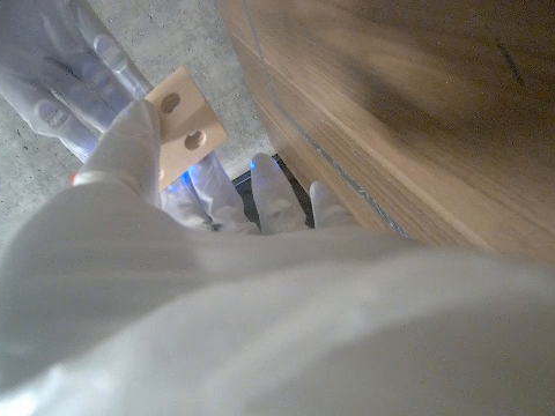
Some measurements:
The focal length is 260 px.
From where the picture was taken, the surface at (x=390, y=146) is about 24.0 centimetres away.
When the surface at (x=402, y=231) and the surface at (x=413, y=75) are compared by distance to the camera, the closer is the surface at (x=413, y=75).
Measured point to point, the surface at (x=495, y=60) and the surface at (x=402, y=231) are 19.3 centimetres apart.
